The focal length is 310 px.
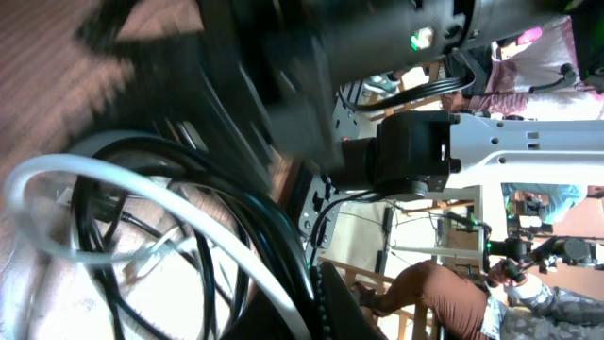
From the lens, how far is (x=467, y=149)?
0.28 m

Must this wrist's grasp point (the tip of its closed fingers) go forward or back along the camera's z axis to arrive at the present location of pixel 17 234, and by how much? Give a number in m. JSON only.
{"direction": "forward", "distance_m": 0.079}

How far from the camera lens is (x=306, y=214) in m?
0.34

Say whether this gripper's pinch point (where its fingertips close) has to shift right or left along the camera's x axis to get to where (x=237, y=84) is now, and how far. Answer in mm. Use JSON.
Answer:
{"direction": "left", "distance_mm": 20}

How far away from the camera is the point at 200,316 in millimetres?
269

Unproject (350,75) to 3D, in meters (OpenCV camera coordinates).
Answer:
(0.018, -0.036, 0.117)

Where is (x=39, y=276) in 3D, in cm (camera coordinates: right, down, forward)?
(-15.8, 6.3, 18.0)

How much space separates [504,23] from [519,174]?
0.686 ft

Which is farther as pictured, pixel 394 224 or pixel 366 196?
pixel 394 224

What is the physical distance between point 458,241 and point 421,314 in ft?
4.76

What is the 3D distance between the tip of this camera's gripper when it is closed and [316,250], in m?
0.27

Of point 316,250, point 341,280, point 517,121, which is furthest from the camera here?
point 316,250

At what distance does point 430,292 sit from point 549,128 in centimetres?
94.7

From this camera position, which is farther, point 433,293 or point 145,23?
point 433,293

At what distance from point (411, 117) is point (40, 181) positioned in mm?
296

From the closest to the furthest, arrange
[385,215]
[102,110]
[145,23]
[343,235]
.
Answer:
[102,110] → [145,23] → [343,235] → [385,215]

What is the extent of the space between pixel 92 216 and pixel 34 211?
2.9 centimetres

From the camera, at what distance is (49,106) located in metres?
0.19

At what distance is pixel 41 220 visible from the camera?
0.600ft

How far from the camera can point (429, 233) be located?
2.87m

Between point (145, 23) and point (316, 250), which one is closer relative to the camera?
point (145, 23)

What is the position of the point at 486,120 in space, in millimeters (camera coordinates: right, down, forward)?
(168, -46, 281)

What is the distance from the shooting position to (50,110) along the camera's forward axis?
0.19 meters

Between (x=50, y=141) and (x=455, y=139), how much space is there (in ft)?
1.03

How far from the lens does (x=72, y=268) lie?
0.19m

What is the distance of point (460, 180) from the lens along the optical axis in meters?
0.29

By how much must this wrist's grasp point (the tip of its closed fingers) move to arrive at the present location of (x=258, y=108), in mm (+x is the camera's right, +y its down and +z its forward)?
(-14, -54, 4)
